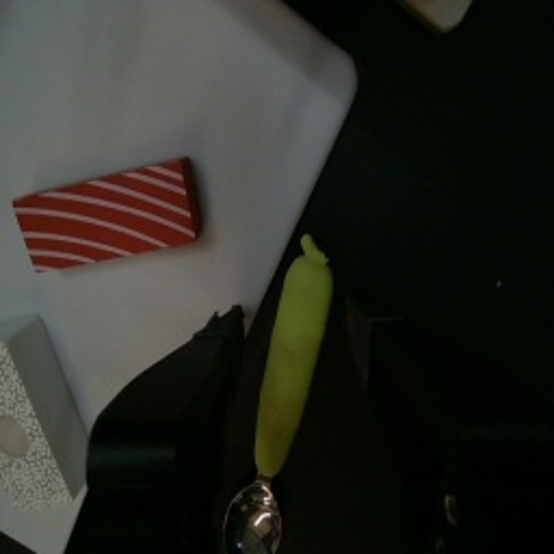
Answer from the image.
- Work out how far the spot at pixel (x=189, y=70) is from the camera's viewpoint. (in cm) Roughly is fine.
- Roughly 13 cm
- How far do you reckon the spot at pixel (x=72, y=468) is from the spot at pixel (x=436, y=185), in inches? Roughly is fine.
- Roughly 8 in
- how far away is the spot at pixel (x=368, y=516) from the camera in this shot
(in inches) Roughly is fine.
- Roughly 7 in
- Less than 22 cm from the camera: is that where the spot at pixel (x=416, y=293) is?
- Yes
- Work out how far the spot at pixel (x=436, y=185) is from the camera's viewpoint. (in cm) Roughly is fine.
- Roughly 13 cm
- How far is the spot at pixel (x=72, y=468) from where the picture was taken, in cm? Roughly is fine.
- Roughly 17 cm
